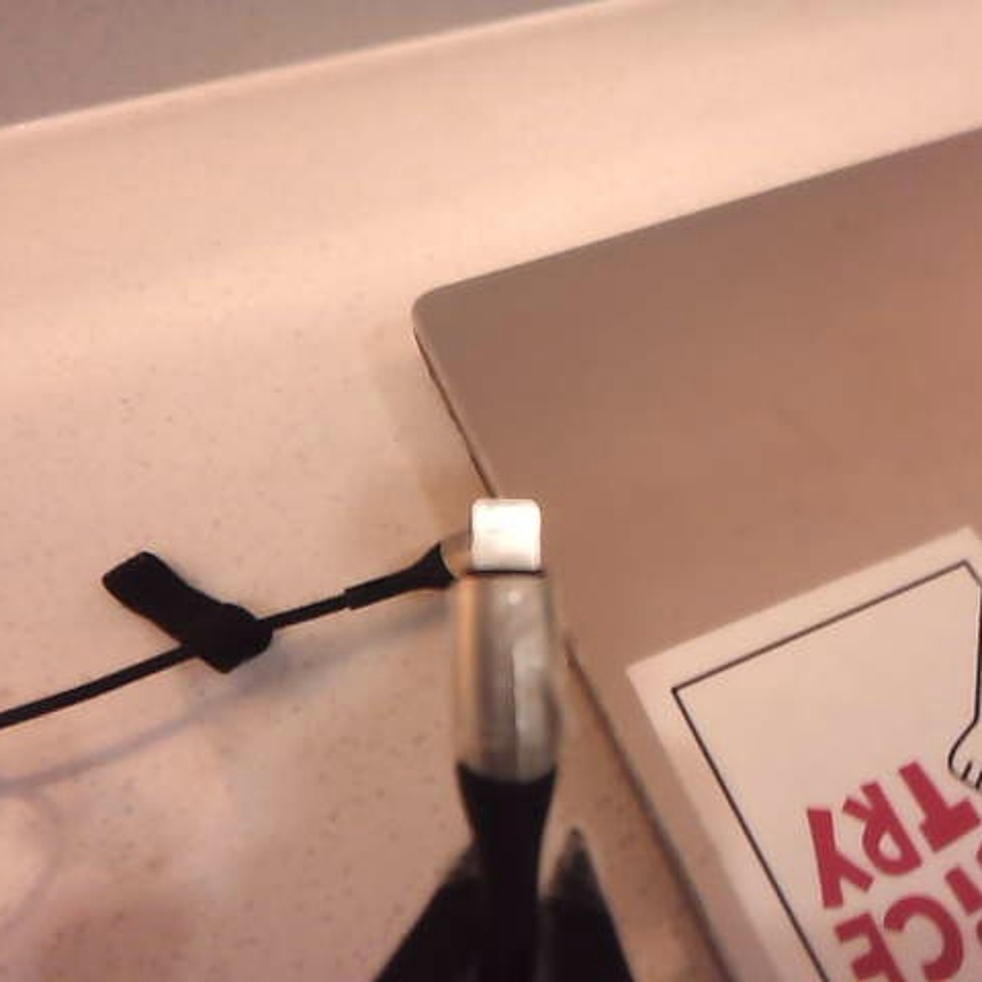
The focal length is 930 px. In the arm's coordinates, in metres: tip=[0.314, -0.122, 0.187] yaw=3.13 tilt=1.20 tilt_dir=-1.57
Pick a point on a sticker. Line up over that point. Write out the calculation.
Sticker: at (933, 778)
Going straight down, the gripper lands: below the picture
Error right in the picture ≈ 0.070 m
Error up in the picture ≈ 0.045 m
Picture right, in the arm's axes = (cos(yaw), sin(yaw)) = (cos(3.13), sin(3.13)) = (-1.000, 0.012)
Picture up, in the arm's axes = (-sin(yaw), cos(yaw)) = (-0.012, -1.000)
Move = error right × picture right + error up × picture up = 0.070 × (-1.000, 0.012) + 0.045 × (-0.012, -1.000) = (-0.071, -0.044) m
New position = tip + move = (0.314, -0.122) + (-0.071, -0.044) = (0.243, -0.166) m
Distance to move = √((-0.071)² + (-0.044)²) = 0.084 m
Lined up already (within 0.02 m)? 0.084 ≥ 0.02, so no
